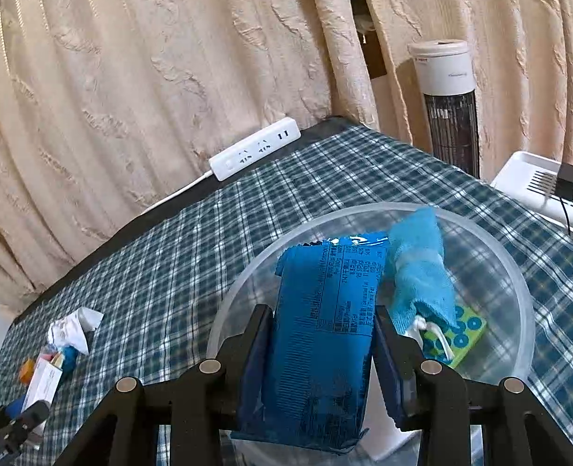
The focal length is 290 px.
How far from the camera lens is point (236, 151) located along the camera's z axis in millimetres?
532

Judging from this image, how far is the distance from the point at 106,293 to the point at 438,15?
0.83 metres

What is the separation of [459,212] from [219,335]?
0.24 m

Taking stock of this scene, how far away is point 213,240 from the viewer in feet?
1.27

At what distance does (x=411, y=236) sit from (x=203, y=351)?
0.20 meters

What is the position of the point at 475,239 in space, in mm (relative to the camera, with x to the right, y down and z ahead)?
(138, 5, 180)

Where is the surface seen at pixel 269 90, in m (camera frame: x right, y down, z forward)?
(-0.038, -0.269, 0.499)

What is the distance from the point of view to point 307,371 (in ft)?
0.32

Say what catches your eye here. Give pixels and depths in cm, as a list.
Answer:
- cloth [421,268]: 16.7 cm
- wrapped pack [323,341]: 10.3 cm

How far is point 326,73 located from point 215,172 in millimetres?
291

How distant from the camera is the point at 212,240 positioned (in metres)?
0.39

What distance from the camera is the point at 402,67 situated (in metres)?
0.48

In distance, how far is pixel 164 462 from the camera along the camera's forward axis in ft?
0.54

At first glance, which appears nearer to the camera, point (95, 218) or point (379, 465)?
point (379, 465)

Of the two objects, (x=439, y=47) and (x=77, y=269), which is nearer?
(x=439, y=47)

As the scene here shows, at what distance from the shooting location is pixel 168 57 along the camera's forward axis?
0.42m

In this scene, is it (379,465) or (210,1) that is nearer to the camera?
(379,465)

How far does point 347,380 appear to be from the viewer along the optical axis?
0.307 ft
